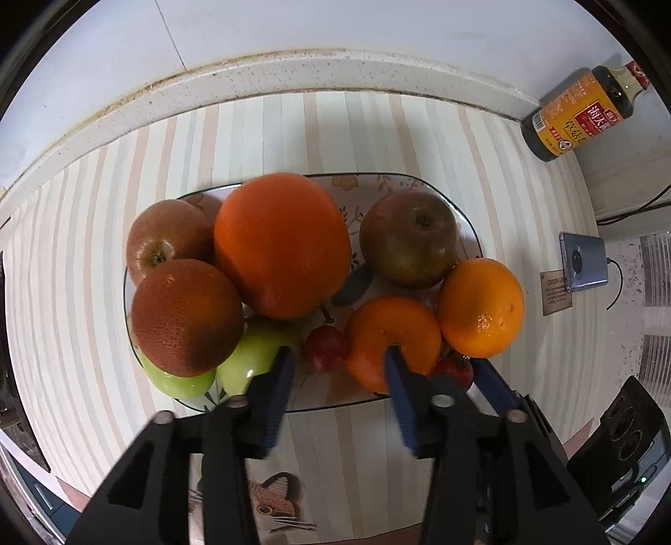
[request] Would you say the spot at (490, 331) lies more than 0.2 metres from where the camera is?
[reply] No
[request] Estimate depth: the spot at (439, 408). Round it.
[reply] 0.07 metres
[request] Tell me: the spot at (228, 441) or the spot at (287, 318), which is nearer the camera?
[reply] The spot at (228, 441)
[request] Hey, which is nearer the camera, the spot at (524, 240) or the spot at (406, 376)?
[reply] The spot at (406, 376)
